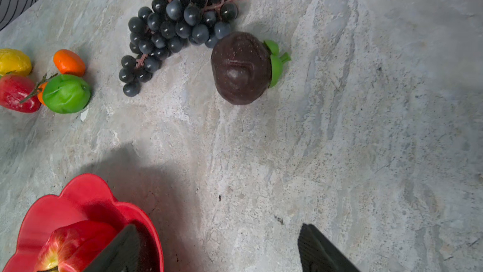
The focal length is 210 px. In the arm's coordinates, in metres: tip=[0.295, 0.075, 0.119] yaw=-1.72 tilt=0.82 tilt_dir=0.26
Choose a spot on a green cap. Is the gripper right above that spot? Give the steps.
Green cap: pixel (277, 69)
Spot straight below the gripper: (263, 206)
Gap right in the image ≈ 0.025 m
Gap up in the image ≈ 0.108 m
Image right, in the arm's axes = (cos(yaw), sin(yaw)) = (cos(-1.72), sin(-1.72)) = (-0.149, -0.989)
Image up, in the arm's axes = (-sin(yaw), cos(yaw)) = (0.989, -0.149)
Move = gap right · image right + gap up · image up = 0.025 · (-0.149, -0.989) + 0.108 · (0.989, -0.149) = (0.103, -0.041) m
Goal = tip + move = (0.295, 0.075) + (0.103, -0.041) = (0.398, 0.034) m
Length of the move = √(0.103² + (-0.041)²) = 0.111 m
Lined up (within 0.02 m)? 0.111 ≥ 0.02, so no
